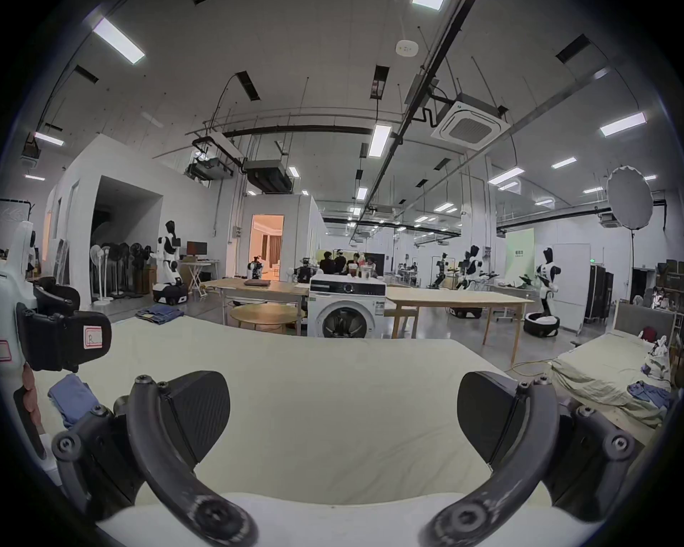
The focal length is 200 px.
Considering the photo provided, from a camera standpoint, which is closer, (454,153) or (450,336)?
(450,336)

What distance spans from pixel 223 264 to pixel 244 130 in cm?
381.9

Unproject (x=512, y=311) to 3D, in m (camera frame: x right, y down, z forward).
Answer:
(4.039, 0.895, 3.661)

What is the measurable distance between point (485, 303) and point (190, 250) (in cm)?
593.4

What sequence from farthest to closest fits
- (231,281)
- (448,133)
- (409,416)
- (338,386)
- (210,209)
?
(210,209)
(448,133)
(231,281)
(338,386)
(409,416)

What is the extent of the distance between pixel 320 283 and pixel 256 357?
0.823 metres

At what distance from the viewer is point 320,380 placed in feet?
2.126

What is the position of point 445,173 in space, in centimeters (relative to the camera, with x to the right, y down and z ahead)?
(444.3, -429.5, 737.0)

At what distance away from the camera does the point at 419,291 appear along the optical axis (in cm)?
200.2

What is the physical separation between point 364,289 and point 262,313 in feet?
3.448

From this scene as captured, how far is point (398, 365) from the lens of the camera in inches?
30.91

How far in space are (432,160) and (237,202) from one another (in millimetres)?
7179

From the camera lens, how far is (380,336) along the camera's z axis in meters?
1.534

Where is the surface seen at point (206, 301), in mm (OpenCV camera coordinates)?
(-2765, 571, 3530)

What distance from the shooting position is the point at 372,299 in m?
1.507

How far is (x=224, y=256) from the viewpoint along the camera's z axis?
547.3 cm

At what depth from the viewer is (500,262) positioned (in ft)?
17.672

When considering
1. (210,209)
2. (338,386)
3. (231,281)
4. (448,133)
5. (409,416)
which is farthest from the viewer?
(210,209)

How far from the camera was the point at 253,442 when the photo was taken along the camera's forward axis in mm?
325

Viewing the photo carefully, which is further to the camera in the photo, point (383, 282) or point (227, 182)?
point (227, 182)

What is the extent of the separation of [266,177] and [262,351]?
545.3 cm

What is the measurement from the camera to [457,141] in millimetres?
2699

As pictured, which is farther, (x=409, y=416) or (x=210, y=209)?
(x=210, y=209)
